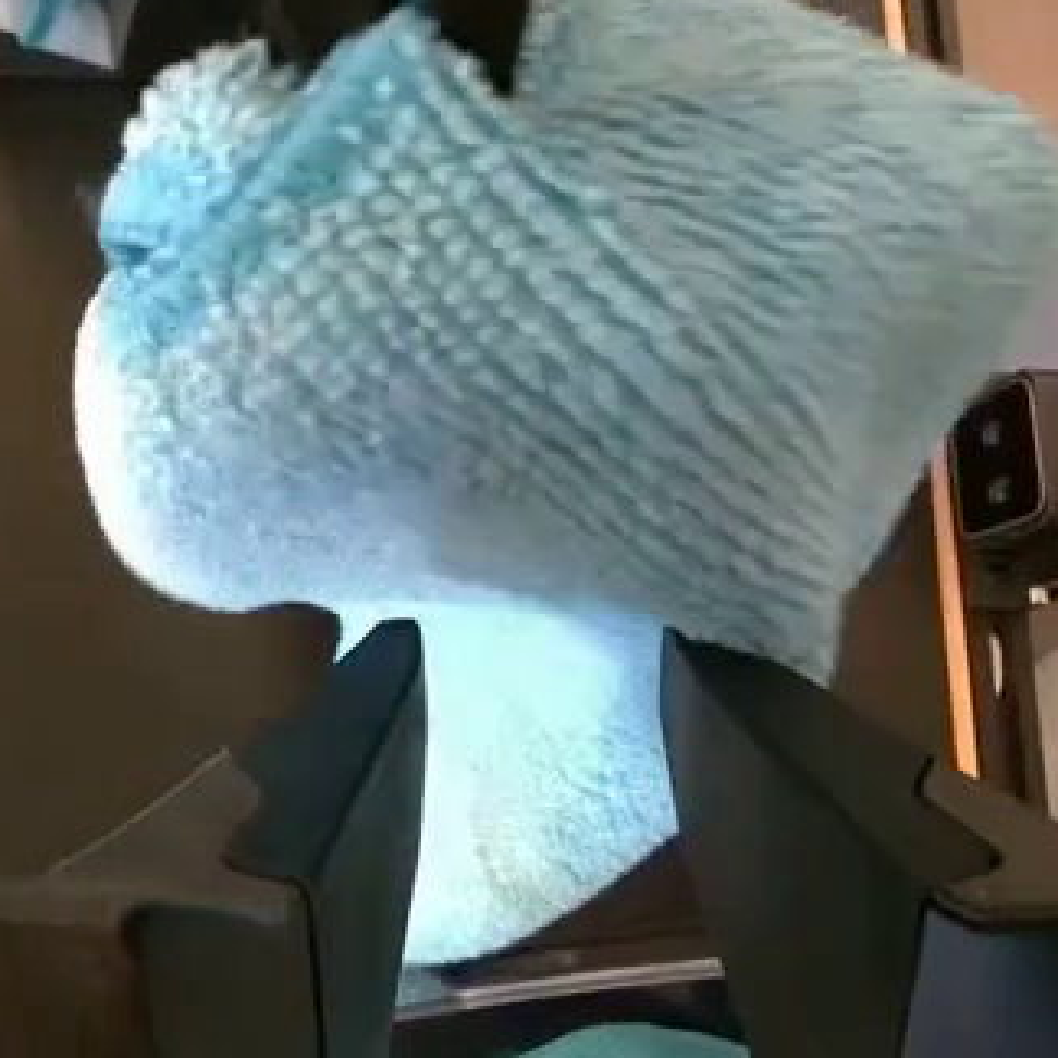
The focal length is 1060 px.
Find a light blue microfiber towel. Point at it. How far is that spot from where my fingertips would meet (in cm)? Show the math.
Where the fingertips would meet: at (548, 667), depth ~ 11.0 cm
Light blue microfiber towel: at (540, 354), depth ~ 8.0 cm
Forward = object depth - fingertip depth = 8.0 - 11.0 = -3.0 cm
Right of the fingertips ~ -0.3 cm
Down from the fingertips ~ -2.9 cm
Straight-line distance = sqrt(forward**2 + right**2 + down**2) = sqrt((-3.0)**2 + (-0.3)**2 + (-2.9)**2) = 4.2 cm
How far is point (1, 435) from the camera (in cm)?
35.2
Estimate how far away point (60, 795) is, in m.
0.322
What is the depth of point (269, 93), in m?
0.074
